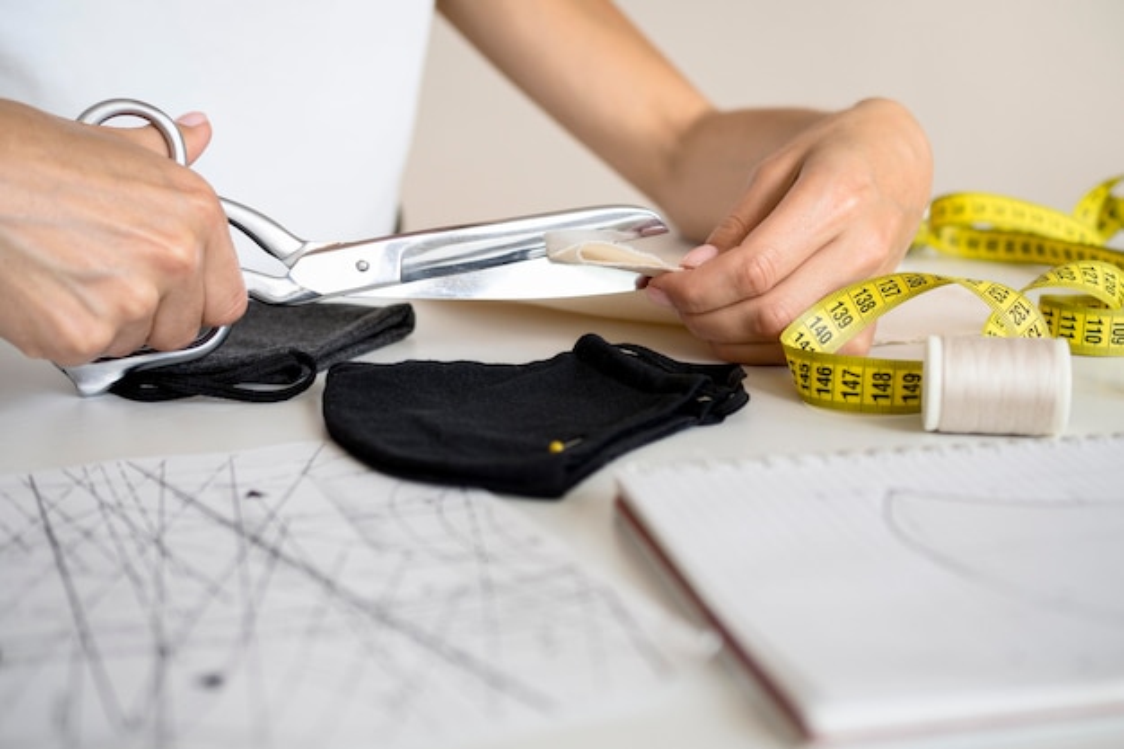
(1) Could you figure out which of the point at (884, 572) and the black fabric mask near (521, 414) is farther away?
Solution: Comparing how far the point at (884, 572) and the black fabric mask near (521, 414) are from the camera, the farther is the black fabric mask near (521, 414).
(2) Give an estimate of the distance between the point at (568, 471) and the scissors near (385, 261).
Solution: The real-world distance between the point at (568, 471) and the scissors near (385, 261) is approximately 5.8 in.
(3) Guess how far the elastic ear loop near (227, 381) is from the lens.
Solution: The z-distance from the camera to the elastic ear loop near (227, 381) is 25.7 in.
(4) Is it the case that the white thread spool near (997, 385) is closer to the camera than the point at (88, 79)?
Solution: yes
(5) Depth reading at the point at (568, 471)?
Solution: In camera coordinates, the point at (568, 471) has a depth of 22.1 in.
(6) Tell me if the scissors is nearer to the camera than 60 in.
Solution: yes
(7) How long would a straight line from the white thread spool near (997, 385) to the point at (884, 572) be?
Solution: The straight-line distance between the white thread spool near (997, 385) and the point at (884, 572) is 5.2 in.
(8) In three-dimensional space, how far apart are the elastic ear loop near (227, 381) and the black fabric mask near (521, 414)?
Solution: The direct distance between the elastic ear loop near (227, 381) and the black fabric mask near (521, 414) works out to 4.5 in.
